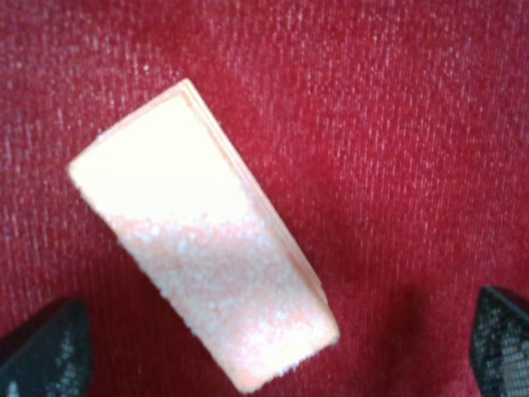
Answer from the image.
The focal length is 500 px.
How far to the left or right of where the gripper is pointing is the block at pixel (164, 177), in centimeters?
2.4 centimeters to the left

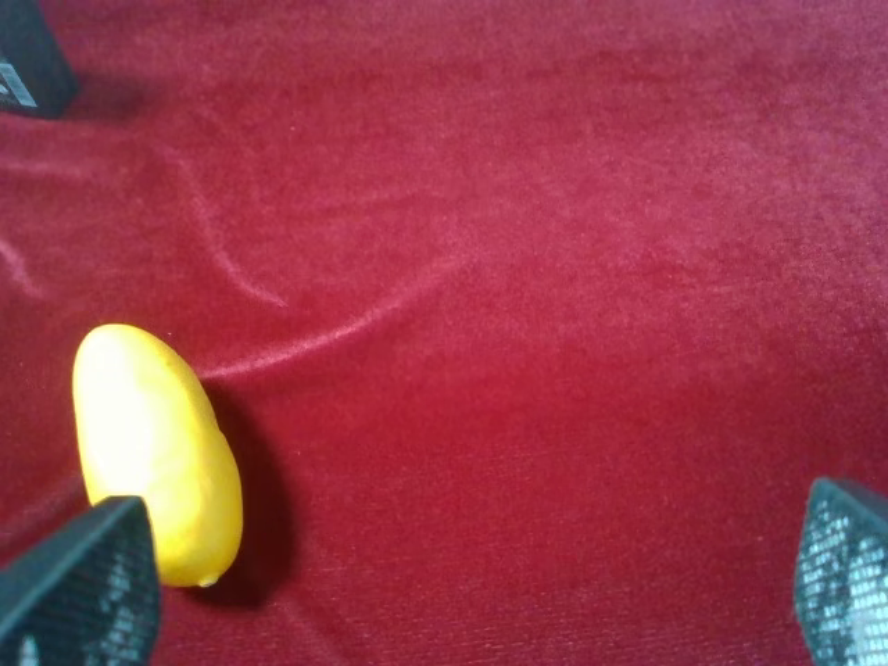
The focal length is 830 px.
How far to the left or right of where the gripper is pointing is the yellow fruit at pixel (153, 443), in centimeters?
11.9 centimeters to the left

